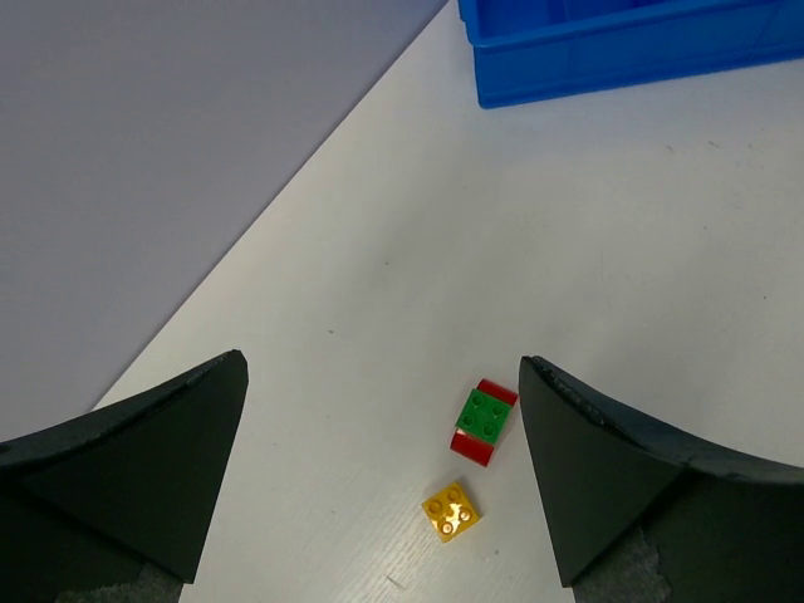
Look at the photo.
To be in the horizontal centre of the wrist-camera image, the blue bin at (540, 49) would need to be nudged to the left.
For the yellow lego at (450, 511) versus the green brick at (484, 415) in the camera frame, the vertical direction is down.
To line the yellow lego at (450, 511) up with the gripper, the robot's other arm would have to move it in this image to the left.
Sliding the yellow lego at (450, 511) over to the blue bin at (540, 49) would move it in the image in this vertical direction: up.
